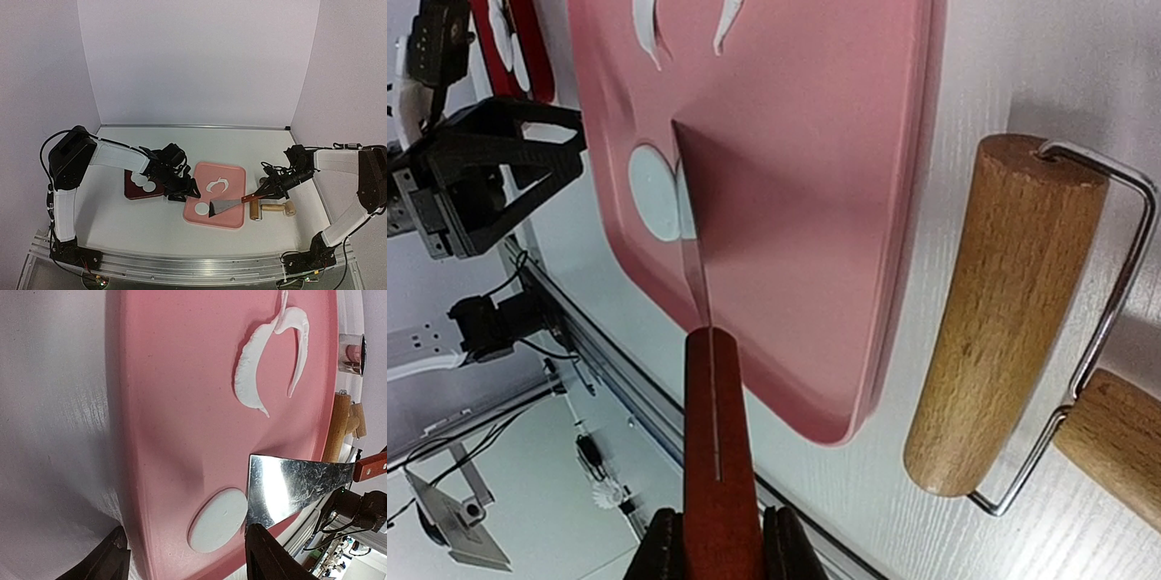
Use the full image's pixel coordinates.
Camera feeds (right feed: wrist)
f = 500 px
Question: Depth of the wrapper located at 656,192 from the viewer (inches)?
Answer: 9.8 inches

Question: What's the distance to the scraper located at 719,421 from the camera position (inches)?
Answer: 4.2 inches

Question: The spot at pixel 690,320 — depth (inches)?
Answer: 11.0 inches

